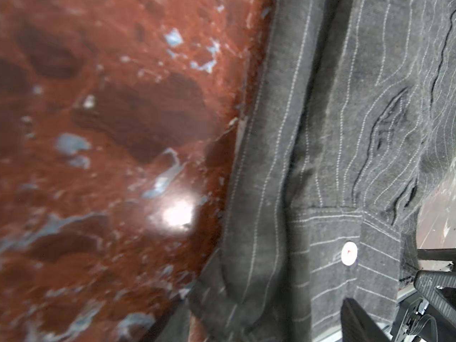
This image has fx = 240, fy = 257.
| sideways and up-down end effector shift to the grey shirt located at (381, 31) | Right by 5.3 cm / up by 9.3 cm. |
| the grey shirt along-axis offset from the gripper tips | 5.8 cm. |
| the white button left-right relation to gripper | Right. |
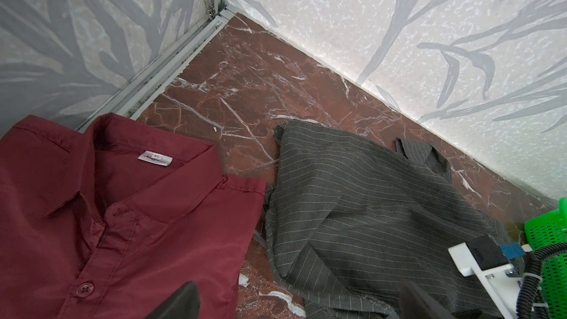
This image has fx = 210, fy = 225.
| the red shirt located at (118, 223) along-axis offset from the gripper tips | 11.7 cm. |
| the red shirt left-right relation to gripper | Left. |
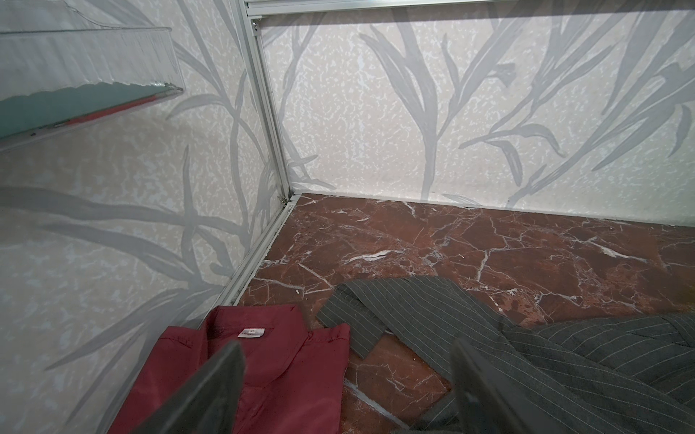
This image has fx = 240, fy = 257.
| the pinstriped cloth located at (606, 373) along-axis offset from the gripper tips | 12.8 cm. |
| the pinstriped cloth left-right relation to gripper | Right. |
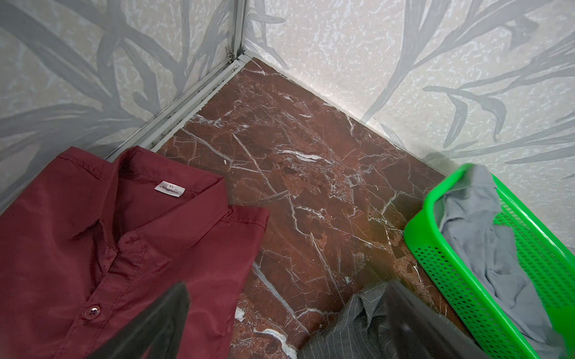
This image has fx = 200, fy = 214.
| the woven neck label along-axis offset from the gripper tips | 18.8 cm. |
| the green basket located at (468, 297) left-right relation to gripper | Right. |
